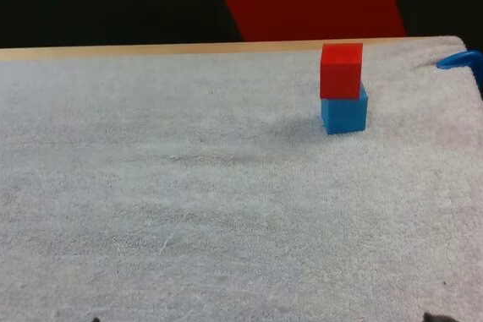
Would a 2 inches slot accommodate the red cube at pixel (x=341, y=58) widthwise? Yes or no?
Yes
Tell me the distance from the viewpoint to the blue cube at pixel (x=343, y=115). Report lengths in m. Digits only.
0.520
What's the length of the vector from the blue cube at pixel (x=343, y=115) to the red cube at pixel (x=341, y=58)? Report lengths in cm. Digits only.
5.8
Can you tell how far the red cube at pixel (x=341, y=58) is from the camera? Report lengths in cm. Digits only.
48.7
